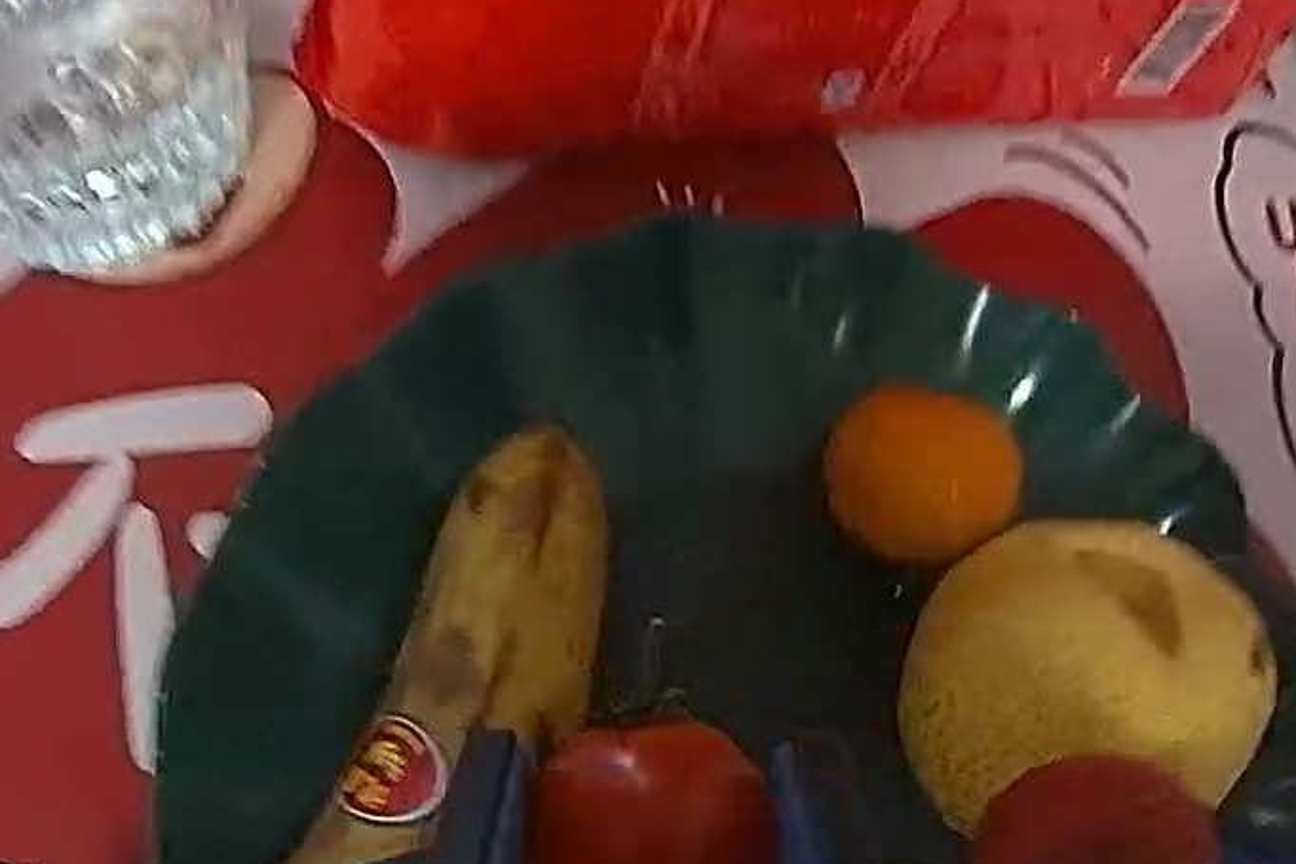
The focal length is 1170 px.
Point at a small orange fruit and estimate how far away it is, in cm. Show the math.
Pixel: (918, 468)
Endpoints: (824, 458), (1020, 497)
Span in the image = sqrt((1020 - 824)^2 + (497 - 458)^2) = 200 px
Real span: about 3.9 cm
Depth = focal length * real span / span in the image = 1170 * 3.9 / 200 = 22.8 cm
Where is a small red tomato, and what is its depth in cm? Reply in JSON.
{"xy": [654, 828], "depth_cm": 11.4}
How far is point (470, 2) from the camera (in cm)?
21.2
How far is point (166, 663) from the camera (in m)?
0.188
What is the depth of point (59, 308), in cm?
23.7
